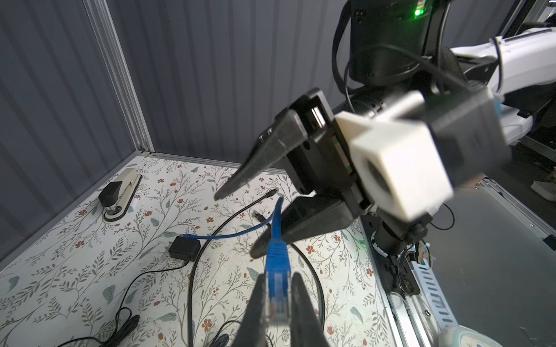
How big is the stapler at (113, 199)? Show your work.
Real span ~ 13.7 cm
Endpoints: (104, 219), (129, 167)
Apparent span = sqrt((129 - 104)**2 + (219 - 167)**2) = 58 px
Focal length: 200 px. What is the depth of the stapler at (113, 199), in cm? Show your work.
Distance = focal length * real span / apparent span = 200 * 13.7 / 58 = 47.2 cm
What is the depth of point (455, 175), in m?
0.069
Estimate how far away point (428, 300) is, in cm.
38.1
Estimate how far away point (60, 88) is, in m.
0.449
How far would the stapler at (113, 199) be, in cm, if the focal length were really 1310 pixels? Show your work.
Distance = focal length * real span / apparent span = 1310 * 13.7 / 58 = 309.4 cm
